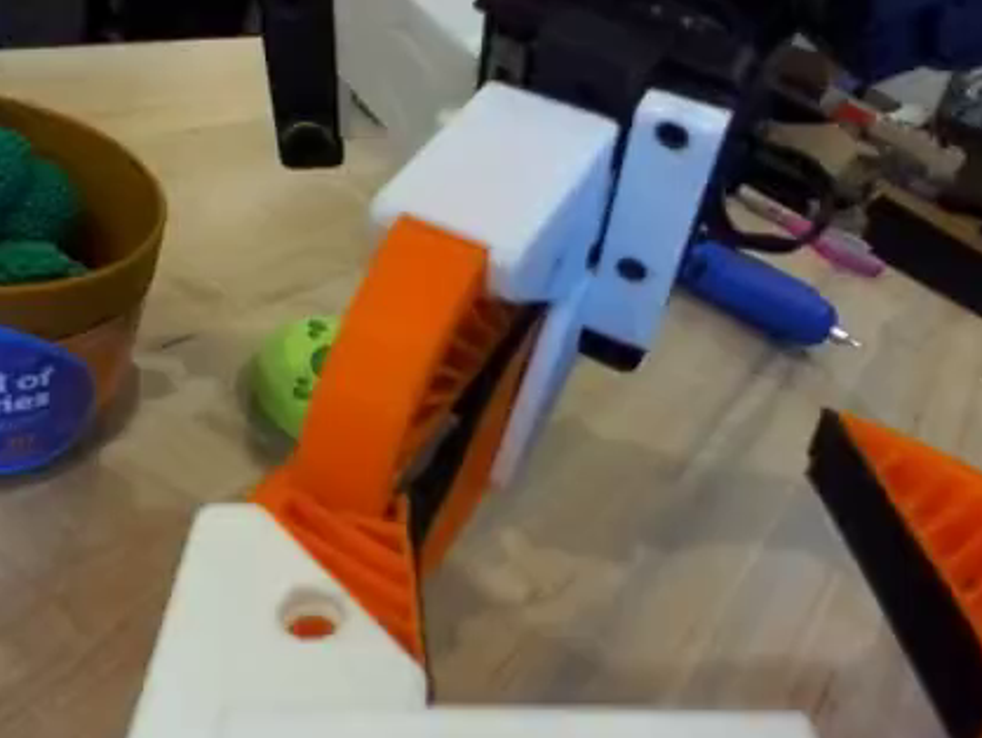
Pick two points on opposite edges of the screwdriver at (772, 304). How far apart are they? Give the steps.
Real size ≈ 4.4 cm
Opposite edges: (759, 330), (787, 276)
Apparent size = √((787 − 759)² + (330 − 276)²) = 61 px
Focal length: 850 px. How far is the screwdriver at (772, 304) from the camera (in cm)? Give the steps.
Distance = focal length × real size / apparent size = 850 × 4.4 / 61 = 61.3 cm
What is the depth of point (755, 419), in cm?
55.5
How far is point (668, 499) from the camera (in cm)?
45.9
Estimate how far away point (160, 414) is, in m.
0.382
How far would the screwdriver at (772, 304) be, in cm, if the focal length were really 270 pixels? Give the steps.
Distance = focal length × real size / apparent size = 270 × 4.4 / 61 = 19.5 cm
